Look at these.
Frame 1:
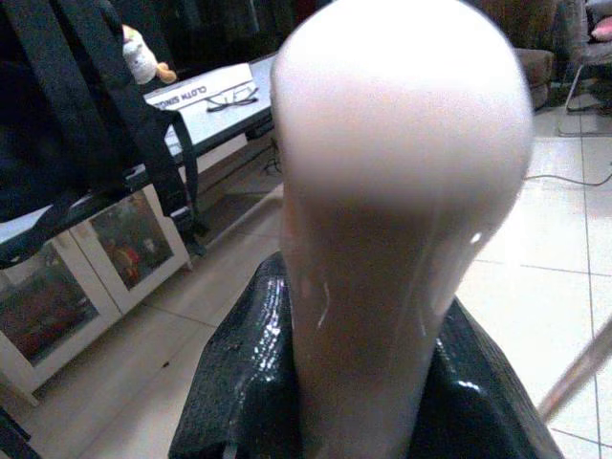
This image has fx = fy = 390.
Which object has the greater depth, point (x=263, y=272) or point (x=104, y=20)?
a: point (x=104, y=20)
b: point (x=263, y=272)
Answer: a: point (x=104, y=20)
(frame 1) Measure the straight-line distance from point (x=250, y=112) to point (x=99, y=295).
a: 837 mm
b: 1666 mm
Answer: a: 837 mm
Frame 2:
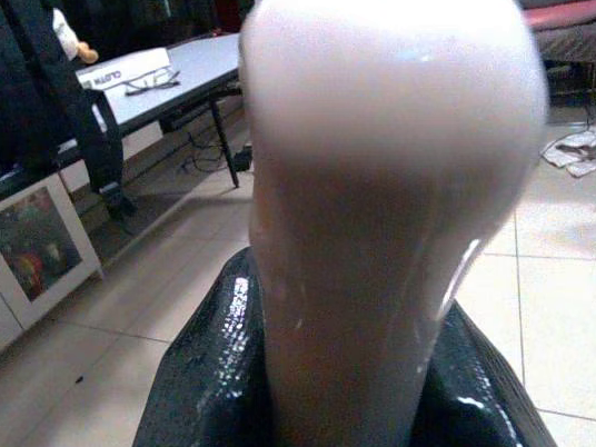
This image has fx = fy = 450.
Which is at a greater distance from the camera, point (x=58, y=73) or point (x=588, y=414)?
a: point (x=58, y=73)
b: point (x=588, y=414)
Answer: b: point (x=588, y=414)
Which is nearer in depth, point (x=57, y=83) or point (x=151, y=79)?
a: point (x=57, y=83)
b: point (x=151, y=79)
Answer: a: point (x=57, y=83)
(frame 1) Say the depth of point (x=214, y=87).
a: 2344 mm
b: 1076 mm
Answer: b: 1076 mm
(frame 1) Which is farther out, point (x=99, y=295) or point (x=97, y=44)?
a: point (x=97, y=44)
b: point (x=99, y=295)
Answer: b: point (x=99, y=295)
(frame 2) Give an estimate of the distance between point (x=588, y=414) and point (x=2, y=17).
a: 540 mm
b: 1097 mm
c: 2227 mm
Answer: b: 1097 mm
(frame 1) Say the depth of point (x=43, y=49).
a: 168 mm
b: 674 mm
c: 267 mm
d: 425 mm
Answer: d: 425 mm
